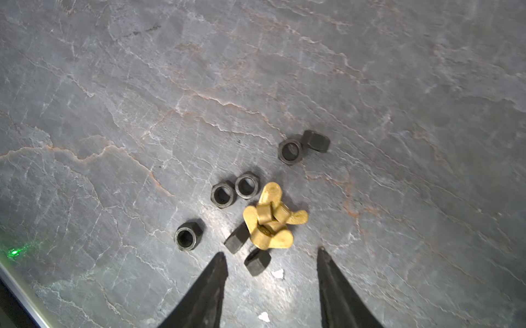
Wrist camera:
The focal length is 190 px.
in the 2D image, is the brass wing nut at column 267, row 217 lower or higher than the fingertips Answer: In the 2D image, the brass wing nut at column 267, row 217 appears higher than the fingertips.
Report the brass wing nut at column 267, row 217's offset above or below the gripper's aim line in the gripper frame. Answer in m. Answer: Shift 0.021 meters down.
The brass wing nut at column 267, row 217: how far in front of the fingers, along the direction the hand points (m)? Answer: 0.055 meters from the fingertips.
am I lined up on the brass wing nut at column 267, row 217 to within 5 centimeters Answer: Yep
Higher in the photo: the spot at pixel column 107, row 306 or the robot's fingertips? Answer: The robot's fingertips are higher in the photo.
